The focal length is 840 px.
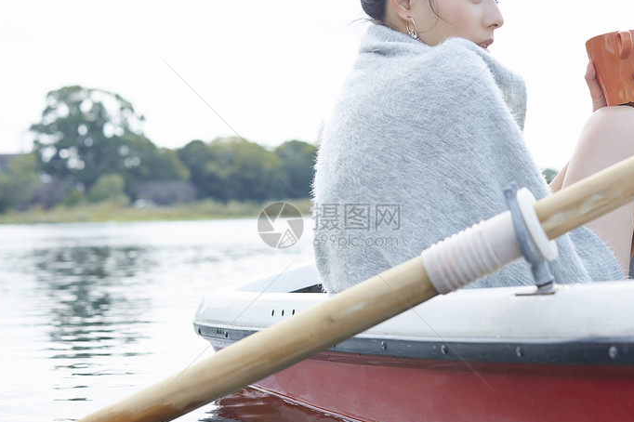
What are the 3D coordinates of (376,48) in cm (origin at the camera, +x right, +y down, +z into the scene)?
(17, -45, 235)

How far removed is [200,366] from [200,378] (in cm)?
3

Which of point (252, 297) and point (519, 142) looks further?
point (252, 297)

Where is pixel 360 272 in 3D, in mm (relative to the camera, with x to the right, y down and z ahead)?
(120, 172, 2345)

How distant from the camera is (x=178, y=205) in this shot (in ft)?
200

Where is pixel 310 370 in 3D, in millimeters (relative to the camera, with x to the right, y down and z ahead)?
(-23, 532, 2810)

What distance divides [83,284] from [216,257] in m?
3.96

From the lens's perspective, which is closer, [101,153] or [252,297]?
[252,297]

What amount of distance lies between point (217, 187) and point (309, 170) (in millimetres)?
54912

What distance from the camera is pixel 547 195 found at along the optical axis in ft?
6.77

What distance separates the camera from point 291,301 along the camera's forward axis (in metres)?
2.68

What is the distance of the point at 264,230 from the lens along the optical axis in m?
4.03

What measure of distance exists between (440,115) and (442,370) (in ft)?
2.15

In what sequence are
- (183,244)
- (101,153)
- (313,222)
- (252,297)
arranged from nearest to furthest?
(313,222), (252,297), (183,244), (101,153)

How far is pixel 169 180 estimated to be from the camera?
67.0m

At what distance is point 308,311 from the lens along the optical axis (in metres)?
1.92

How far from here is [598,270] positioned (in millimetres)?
2167

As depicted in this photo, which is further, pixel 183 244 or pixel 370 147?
pixel 183 244

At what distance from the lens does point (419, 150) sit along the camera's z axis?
7.01 feet

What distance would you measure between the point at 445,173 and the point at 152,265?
9.71 meters

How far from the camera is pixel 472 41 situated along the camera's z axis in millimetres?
2437

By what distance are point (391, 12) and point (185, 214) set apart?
173 feet

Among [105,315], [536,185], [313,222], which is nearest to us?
[536,185]
